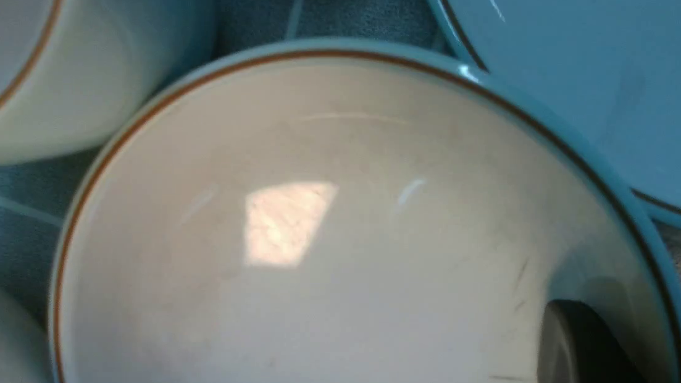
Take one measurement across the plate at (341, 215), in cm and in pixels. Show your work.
True span ≈ 12.2 cm
Edge pixels: (63, 230), (654, 229)
Span in pixels = √((654 − 63)² + (230 − 229)²) = 591 px
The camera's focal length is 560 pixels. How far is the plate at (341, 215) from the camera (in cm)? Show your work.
Depth = focal length × true span ÷ span in pixels = 560 × 12.2 ÷ 591 = 11.6 cm
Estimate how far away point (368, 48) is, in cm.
10.3
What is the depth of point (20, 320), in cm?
14.1
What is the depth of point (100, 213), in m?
0.121
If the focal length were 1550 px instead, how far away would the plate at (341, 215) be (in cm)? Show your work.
Depth = focal length × true span ÷ span in pixels = 1550 × 12.2 ÷ 591 = 32.0 cm
